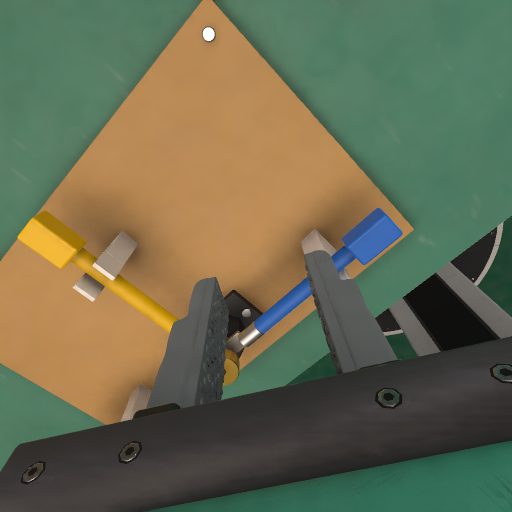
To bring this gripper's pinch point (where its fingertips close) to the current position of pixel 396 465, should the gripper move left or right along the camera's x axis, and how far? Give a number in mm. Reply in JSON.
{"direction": "right", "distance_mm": 18}

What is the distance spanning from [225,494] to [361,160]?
0.26 meters

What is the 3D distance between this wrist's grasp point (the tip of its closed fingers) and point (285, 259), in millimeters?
139

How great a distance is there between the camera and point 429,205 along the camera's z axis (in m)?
0.29

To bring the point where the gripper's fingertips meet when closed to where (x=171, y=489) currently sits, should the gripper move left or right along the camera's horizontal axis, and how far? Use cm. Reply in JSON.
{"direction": "left", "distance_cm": 1.8}

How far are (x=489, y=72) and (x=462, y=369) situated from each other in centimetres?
26.5

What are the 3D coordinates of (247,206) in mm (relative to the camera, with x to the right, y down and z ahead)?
(-7, -38, 281)

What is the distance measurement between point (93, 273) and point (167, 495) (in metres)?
0.21

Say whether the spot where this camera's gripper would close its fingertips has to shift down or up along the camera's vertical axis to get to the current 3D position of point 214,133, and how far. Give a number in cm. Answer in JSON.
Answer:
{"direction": "up", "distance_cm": 9.9}

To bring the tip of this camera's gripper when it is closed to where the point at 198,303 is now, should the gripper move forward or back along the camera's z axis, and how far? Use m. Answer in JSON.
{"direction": "back", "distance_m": 0.021}

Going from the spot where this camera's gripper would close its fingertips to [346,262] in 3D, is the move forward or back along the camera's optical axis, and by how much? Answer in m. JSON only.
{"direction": "forward", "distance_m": 0.086}

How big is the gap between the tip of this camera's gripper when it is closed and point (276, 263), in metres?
0.14

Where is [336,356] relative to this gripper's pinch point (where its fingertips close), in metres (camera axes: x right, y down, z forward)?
(0.019, 0.016, -0.062)

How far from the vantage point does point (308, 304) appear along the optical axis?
320 mm

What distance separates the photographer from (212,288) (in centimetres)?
15.2

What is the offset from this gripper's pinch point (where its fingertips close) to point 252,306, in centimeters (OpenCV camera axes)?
(-0.7, 3.1, 15.0)

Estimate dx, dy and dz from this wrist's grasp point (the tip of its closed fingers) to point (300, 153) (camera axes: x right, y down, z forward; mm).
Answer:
(28, -87, 101)

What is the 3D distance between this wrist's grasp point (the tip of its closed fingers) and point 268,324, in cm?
11.4

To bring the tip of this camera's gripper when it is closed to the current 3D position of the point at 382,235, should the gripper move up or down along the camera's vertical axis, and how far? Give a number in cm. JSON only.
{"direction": "up", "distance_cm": 2.6}

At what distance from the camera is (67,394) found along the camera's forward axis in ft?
1.18
